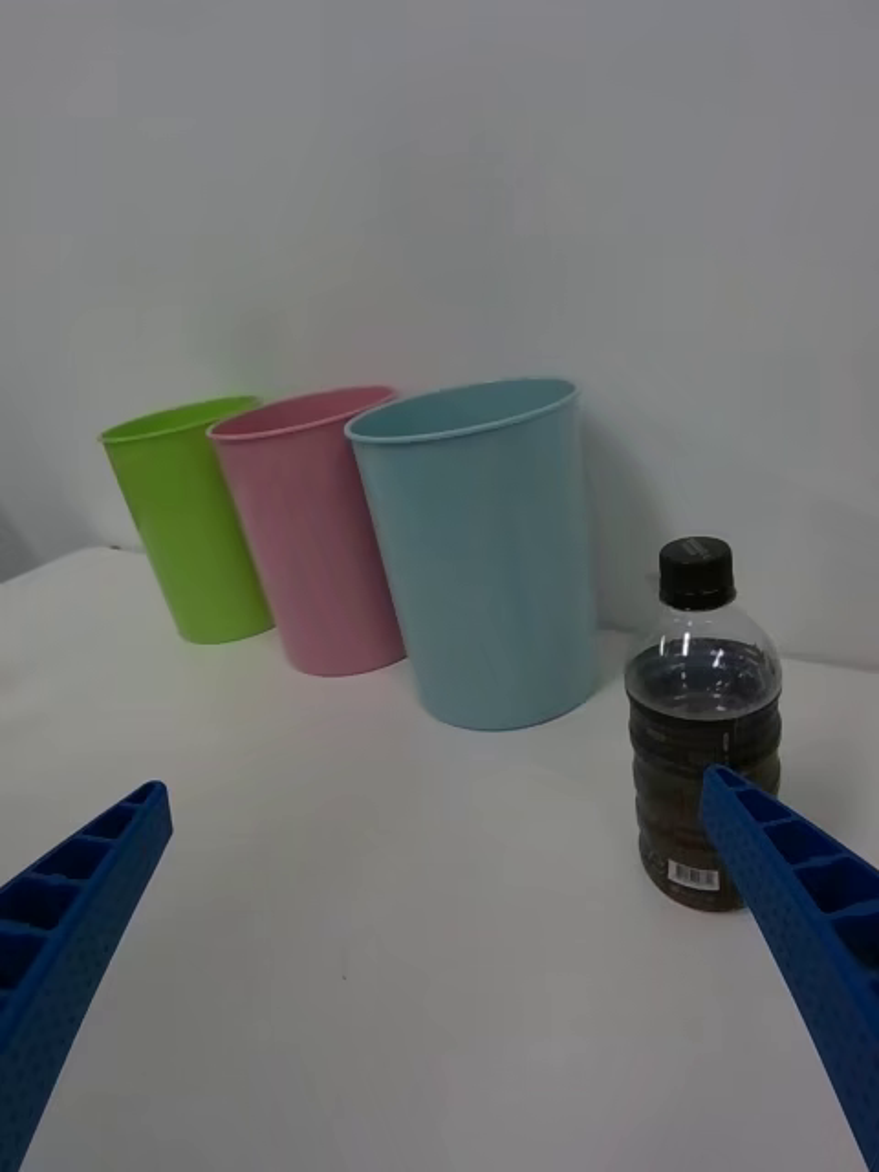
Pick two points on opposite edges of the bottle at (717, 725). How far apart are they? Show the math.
Physical span ≈ 6.5 cm
Opposite edges: (629, 725), (781, 725)
Apparent span = 781 - 629 = 152 px
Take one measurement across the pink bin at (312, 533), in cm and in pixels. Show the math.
Physical span ≈ 25.5 cm
Opposite edges: (301, 396), (311, 674)
Apparent span = √((311 - 301)² + (674 - 396)²) = 278 px
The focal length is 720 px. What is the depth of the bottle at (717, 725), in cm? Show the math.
Distance = focal length · physical span / apparent span = 720 · 6.5 / 152 = 30.8 cm
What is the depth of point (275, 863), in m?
0.436
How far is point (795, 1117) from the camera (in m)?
0.264
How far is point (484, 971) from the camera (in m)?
0.344
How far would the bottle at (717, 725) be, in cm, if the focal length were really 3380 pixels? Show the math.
Distance = focal length · physical span / apparent span = 3380 · 6.5 / 152 = 144.5 cm
